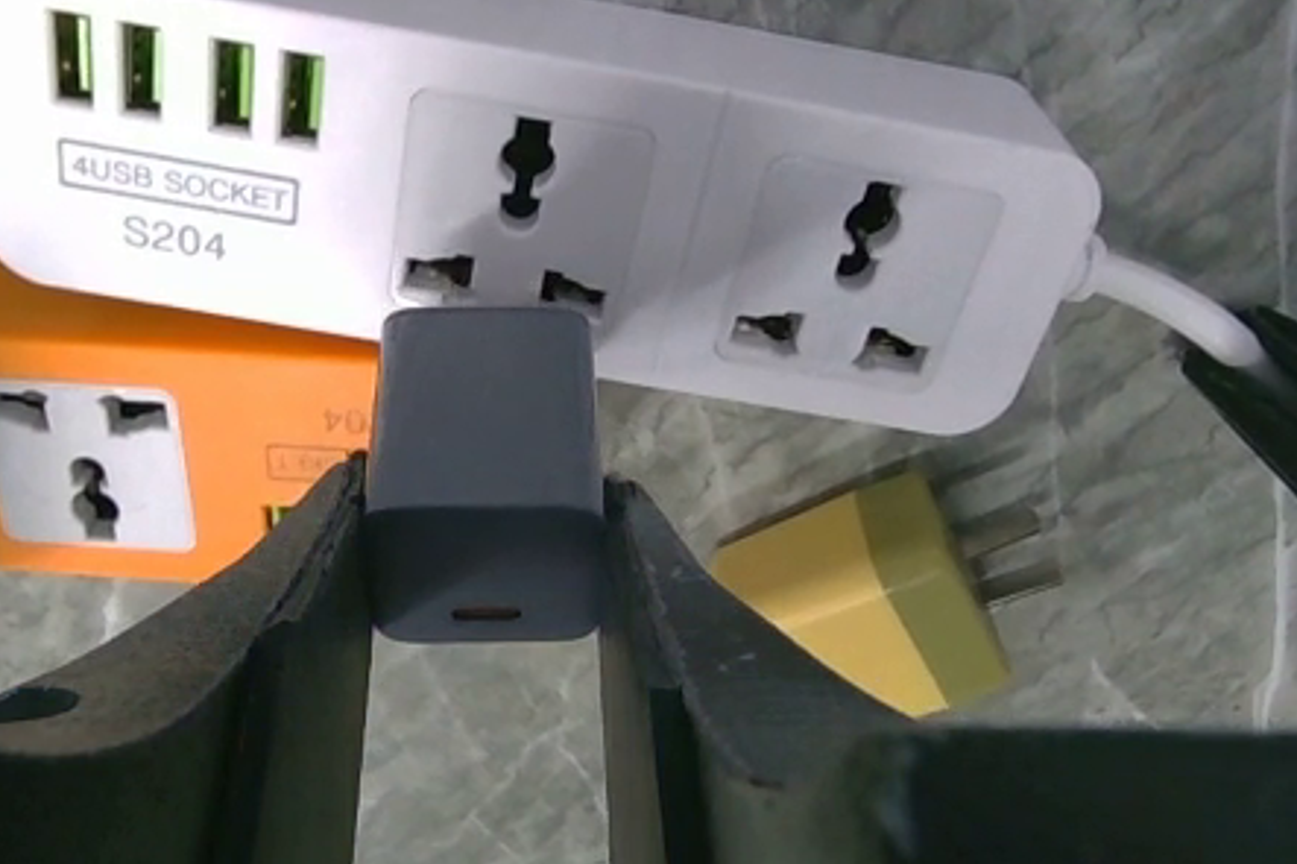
Quick check: how far is the orange power strip at (168,443) from the white power strip at (519,150)? (in cm) Approximately 7.6 cm
The grey plug at (484,467) is how far from the camera? (in cm) Approximately 13.6 cm
For a two-finger grasp, how wide is the grey plug at (484,467)? (in cm) Approximately 2.7 cm
